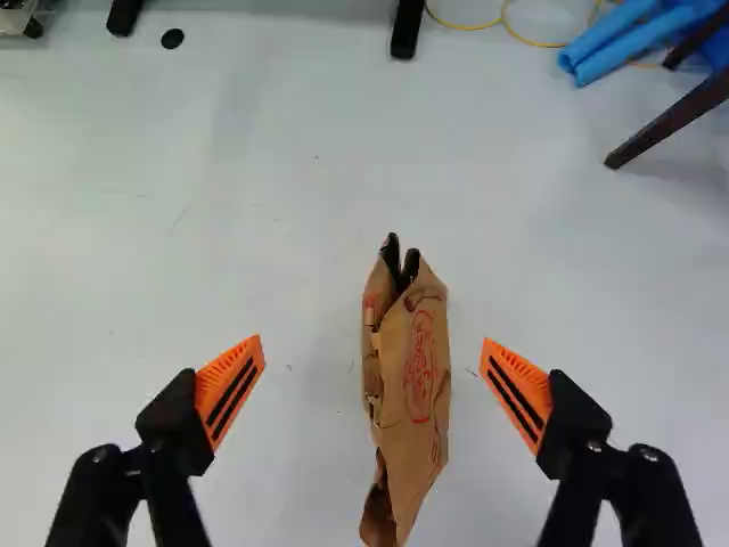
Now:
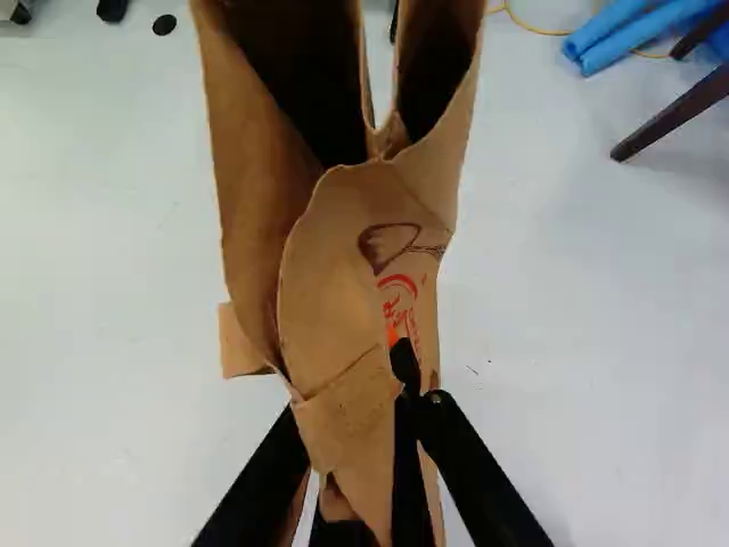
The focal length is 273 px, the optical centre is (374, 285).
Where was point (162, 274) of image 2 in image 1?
[169, 279]
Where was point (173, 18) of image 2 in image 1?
[181, 32]
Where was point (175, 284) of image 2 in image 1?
[183, 289]
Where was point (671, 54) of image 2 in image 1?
[663, 64]
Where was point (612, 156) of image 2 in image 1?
[605, 164]
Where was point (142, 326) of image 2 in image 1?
[150, 330]
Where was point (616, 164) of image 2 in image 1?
[610, 172]
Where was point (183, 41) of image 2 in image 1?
[192, 54]
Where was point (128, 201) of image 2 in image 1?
[137, 208]
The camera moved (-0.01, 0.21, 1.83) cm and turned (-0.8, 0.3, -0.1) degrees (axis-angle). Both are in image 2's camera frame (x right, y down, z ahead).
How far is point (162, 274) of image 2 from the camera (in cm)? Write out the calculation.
Same point in image 1: (169, 279)
Lens distortion: small
Corrected for the turn = (169, 279) rotated by (0.8, -0.3, 0.1) degrees = (167, 275)
Disparity in x = 167 - 162 = 5 px, too small to triangulate
Depth by eye ~ 64.4 cm
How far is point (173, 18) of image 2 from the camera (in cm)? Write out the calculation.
Same point in image 1: (181, 32)
Lens distortion: too large to triangulate
Depth by eye ~ 73.5 cm
